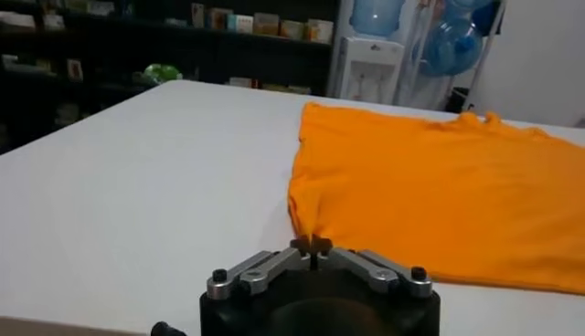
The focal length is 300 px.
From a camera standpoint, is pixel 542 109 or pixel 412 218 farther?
pixel 542 109

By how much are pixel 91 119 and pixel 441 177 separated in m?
0.498

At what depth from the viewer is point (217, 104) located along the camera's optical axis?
56.9 cm

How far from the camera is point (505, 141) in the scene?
53.8 cm

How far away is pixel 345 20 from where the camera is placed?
175.2cm

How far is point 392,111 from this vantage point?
2.145 ft

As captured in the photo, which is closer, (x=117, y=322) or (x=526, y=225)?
(x=117, y=322)

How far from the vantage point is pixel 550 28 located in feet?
5.911

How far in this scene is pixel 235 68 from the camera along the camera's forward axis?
77.14 inches

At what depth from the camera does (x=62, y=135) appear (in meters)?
0.381

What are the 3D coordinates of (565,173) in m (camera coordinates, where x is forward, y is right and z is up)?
(0.431, 0.392, -0.003)

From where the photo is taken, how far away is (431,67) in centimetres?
161.6

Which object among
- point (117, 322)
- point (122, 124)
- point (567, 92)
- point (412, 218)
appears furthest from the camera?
point (567, 92)

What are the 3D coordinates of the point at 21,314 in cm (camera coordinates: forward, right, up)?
(16.9, -15.5, -8.1)

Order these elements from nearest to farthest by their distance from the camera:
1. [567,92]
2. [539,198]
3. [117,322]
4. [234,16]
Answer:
1. [117,322]
2. [539,198]
3. [234,16]
4. [567,92]

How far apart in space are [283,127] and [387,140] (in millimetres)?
167

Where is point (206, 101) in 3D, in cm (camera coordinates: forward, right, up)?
(57.9, -17.2, 13.3)

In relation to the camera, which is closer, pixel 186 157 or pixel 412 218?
pixel 412 218

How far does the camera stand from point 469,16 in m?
1.556

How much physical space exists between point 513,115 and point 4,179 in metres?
2.532

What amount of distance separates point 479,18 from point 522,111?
2.802 ft

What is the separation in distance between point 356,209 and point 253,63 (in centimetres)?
182.9

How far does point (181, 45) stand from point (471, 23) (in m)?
1.693
